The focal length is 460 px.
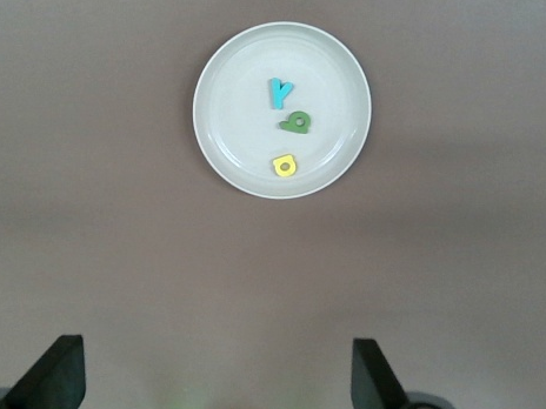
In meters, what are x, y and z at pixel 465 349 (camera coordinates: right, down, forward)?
(0.270, 0.204, 0.660)

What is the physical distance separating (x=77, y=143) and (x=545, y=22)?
0.552 m

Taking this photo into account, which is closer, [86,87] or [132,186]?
[86,87]

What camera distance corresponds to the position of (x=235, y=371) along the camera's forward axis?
65.8 centimetres

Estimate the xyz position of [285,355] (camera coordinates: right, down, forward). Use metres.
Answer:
(0.017, 0.212, 0.650)

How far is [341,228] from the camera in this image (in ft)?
1.917

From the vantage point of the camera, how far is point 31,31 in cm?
47.9

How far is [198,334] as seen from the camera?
63.2cm

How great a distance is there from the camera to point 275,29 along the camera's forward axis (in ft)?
1.570

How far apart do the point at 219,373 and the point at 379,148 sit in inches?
15.14

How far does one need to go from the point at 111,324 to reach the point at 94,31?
0.383m

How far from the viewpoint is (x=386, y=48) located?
20.01 inches

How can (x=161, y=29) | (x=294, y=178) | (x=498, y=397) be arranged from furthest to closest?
1. (x=498, y=397)
2. (x=294, y=178)
3. (x=161, y=29)

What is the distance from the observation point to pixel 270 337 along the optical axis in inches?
25.14

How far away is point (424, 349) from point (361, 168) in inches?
11.26

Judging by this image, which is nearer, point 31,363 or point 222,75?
point 222,75

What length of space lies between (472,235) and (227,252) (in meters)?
0.315

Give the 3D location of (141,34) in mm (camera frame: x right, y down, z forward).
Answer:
(-145, -188, 488)

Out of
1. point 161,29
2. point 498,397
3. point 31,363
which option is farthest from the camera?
point 498,397

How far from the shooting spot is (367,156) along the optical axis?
55.2cm

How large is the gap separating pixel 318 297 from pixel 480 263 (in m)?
0.217

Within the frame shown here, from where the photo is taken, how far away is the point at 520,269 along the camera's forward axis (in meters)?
0.617

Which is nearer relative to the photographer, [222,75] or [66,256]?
[222,75]
